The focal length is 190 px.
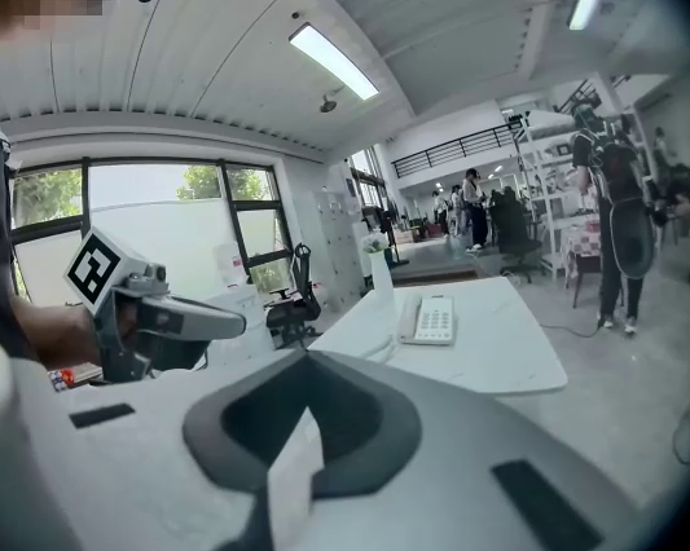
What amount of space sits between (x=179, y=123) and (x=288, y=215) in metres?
2.05

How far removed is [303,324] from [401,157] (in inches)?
214.93

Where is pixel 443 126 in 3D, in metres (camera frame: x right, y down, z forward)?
(3.199, -4.471, 4.851)

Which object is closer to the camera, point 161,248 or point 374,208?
point 161,248

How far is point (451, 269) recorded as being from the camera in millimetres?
3048

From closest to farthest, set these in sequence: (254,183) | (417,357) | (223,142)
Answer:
(417,357)
(223,142)
(254,183)

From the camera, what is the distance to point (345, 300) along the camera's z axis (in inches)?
119.47

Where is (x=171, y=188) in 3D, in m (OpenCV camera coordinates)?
(-2.089, -1.043, 1.681)

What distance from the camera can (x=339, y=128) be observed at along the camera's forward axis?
9.295ft

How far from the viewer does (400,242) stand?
212.33 inches

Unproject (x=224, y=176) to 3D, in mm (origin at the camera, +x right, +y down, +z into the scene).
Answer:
(-1631, -1357, 2168)

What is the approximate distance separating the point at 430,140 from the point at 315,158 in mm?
3937

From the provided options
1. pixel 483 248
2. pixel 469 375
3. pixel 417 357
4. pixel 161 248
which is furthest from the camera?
pixel 483 248

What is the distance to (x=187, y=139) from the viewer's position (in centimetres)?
150.2

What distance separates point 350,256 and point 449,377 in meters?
2.90

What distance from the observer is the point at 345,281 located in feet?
10.08

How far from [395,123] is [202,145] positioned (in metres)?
2.96

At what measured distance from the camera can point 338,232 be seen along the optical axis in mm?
3049

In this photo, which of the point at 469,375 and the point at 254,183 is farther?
the point at 254,183

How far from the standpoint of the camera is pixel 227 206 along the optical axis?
225.4 centimetres

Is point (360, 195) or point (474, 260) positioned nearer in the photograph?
point (474, 260)

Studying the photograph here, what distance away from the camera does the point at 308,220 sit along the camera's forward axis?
2835mm

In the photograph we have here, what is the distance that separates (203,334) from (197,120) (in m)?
2.77
